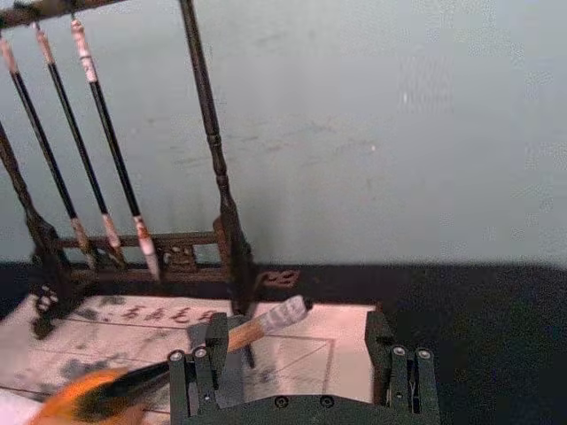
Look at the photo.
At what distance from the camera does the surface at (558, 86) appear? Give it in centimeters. Roughly 33.1 cm from the viewpoint.
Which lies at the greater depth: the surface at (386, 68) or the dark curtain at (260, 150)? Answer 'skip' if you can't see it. skip
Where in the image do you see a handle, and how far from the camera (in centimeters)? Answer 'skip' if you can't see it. (265, 323), 21.4 cm
